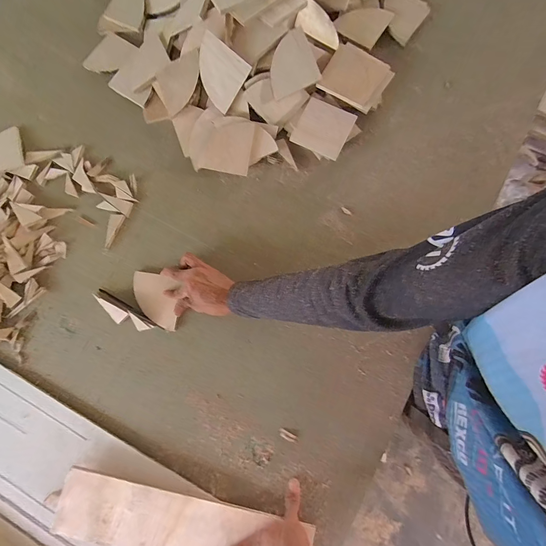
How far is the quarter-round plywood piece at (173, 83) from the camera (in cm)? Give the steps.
Edges: (153, 88), (198, 51)
Real size ≈ 11.2 cm
Size in the image = √((198 − 153)² + (88 − 51)²) = 58 px
Focal length ≈ 310 px
Depth = focal length × real size / size in the image = 310 × 11.2 / 58 = 59.9 cm
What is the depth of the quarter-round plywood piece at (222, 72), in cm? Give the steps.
Edges: (207, 30), (225, 114)
Real size ≈ 16.4 cm
Size in the image = √((225 − 207)² + (114 − 30)²) = 86 px
Depth = focal length × real size / size in the image = 310 × 16.4 / 86 = 59.1 cm
